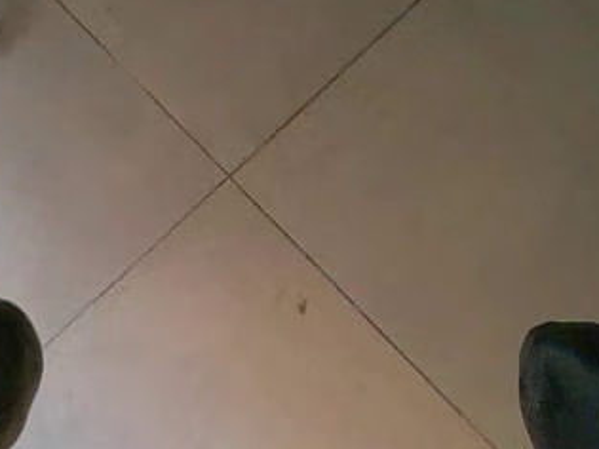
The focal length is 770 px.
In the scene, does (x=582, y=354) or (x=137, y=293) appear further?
(x=137, y=293)

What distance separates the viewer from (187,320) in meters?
0.680

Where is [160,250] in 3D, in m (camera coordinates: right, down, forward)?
(-0.126, 0.024, 0.690)

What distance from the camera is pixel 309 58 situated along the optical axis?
0.739 meters

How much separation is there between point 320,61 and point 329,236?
166mm

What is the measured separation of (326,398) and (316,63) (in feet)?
1.010

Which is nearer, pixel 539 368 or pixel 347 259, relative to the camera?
pixel 539 368

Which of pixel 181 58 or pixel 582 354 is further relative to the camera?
pixel 181 58

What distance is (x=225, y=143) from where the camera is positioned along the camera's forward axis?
71.2cm

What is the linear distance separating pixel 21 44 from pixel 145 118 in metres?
0.137

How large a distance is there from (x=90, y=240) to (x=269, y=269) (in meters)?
0.163

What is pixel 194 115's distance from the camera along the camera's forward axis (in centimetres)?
71.4

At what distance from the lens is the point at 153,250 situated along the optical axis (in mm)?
689

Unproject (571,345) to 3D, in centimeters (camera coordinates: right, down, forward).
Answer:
(3.1, 1.4, 9.3)

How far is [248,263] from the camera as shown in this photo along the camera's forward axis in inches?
27.36

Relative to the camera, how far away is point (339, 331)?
27.27 inches

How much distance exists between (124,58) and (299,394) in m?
0.348

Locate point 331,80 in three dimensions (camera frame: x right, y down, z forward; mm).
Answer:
(28, -132, 737)

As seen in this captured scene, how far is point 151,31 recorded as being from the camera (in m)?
0.727

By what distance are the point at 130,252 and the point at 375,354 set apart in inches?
9.35

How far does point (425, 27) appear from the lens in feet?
2.522
